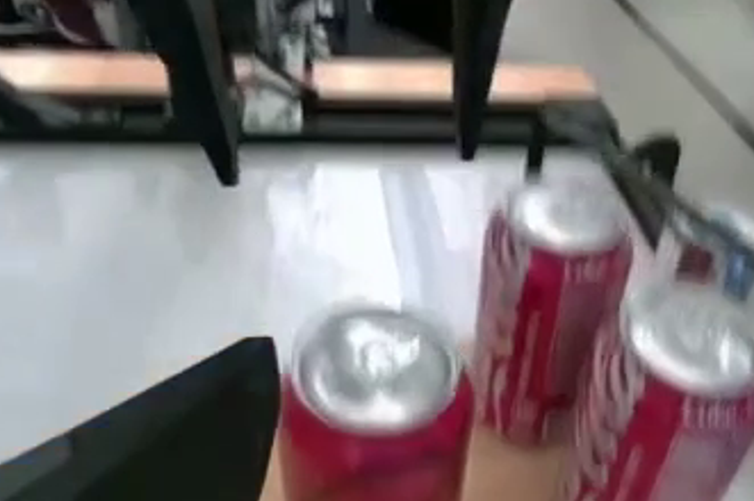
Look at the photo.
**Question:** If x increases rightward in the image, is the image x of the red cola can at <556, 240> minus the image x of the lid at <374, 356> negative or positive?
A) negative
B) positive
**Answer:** B

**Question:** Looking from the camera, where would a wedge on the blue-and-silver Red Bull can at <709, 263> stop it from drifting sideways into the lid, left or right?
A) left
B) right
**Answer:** A

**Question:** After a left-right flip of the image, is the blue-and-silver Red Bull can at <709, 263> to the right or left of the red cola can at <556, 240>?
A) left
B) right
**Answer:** A

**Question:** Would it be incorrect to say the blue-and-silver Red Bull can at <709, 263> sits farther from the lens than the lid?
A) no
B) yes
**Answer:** A

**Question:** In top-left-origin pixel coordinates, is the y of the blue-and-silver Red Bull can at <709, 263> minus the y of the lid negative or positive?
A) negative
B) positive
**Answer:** A

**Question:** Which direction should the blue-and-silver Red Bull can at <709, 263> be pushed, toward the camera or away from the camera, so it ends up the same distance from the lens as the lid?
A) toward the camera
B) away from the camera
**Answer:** A

